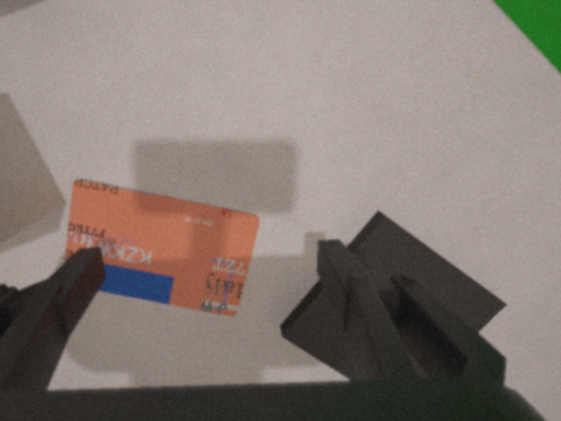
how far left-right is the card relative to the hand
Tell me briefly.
Roughly 2.3 centimetres left.
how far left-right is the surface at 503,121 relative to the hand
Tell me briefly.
Roughly 12.5 centimetres right.
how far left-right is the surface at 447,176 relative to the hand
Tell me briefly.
Roughly 10.5 centimetres right.
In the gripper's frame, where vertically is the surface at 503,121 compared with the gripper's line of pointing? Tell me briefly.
Shift 5.2 centimetres up to line up.
